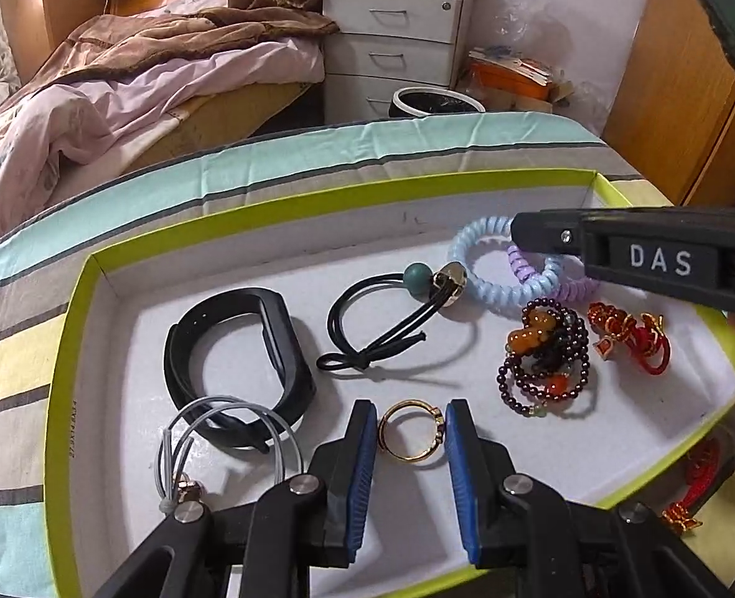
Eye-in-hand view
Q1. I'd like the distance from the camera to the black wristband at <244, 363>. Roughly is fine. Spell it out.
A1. fifteen centimetres

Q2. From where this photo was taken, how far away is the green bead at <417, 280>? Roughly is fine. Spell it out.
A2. sixteen centimetres

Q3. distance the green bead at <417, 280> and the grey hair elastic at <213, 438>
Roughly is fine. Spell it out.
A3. ten centimetres

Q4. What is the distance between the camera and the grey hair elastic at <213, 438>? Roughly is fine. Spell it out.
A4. twelve centimetres

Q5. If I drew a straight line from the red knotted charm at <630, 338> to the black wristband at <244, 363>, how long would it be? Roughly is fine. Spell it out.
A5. sixteen centimetres

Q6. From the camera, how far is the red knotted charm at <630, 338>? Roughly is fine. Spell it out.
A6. fourteen centimetres

